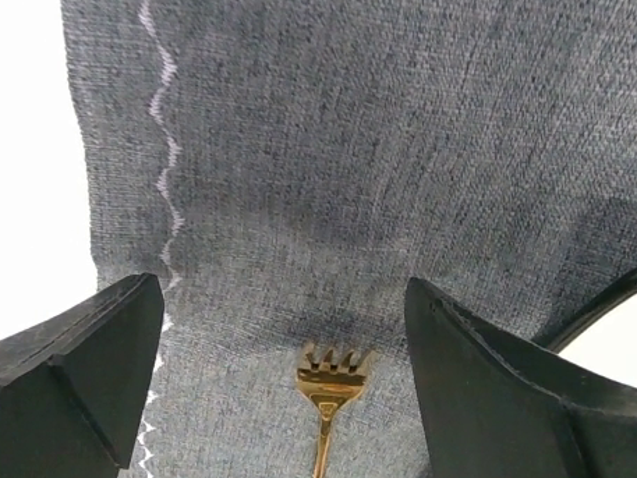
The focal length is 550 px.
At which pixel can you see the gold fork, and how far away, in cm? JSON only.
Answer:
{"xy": [326, 445], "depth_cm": 21.5}

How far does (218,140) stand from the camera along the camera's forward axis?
0.127 metres

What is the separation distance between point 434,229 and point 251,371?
84 millimetres

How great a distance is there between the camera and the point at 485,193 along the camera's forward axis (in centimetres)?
13.3

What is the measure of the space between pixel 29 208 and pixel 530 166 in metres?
0.129

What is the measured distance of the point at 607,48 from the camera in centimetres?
10.9

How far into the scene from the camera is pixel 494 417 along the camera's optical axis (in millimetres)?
79

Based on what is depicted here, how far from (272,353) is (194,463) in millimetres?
88

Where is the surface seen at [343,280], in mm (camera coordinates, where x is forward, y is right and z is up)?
(155, 7, -12)

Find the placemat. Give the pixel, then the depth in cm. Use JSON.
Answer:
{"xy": [403, 95], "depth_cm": 11.7}

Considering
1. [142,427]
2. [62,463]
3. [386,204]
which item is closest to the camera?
[62,463]

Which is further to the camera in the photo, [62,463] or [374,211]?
[374,211]

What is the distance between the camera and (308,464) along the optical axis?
0.748 feet

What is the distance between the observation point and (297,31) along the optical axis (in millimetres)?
109

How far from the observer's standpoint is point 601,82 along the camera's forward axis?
11.4cm

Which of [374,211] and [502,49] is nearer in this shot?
[502,49]

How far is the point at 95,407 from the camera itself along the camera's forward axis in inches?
4.01

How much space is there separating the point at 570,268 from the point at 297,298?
7.5 cm

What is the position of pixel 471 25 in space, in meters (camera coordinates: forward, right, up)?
(0.107, 0.030, 0.042)
